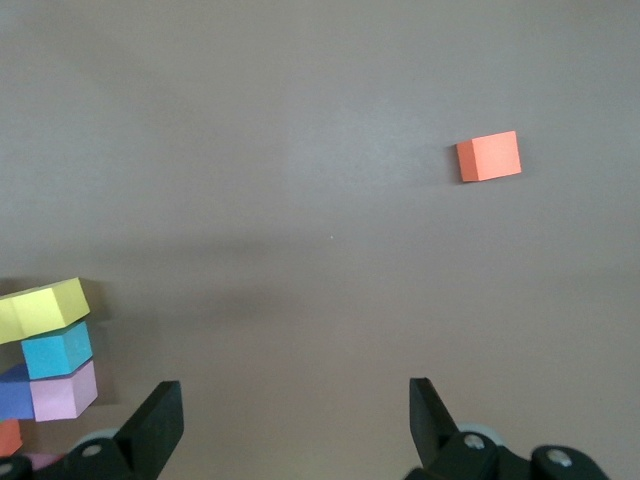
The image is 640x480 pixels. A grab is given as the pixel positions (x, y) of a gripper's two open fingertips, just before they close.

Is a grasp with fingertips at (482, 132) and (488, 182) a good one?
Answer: Yes

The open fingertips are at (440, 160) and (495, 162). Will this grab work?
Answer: No

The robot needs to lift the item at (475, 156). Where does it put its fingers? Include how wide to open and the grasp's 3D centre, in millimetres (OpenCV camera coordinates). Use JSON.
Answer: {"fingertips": [[485, 127], [486, 188]], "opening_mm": 87, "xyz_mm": [239, -122, 563]}

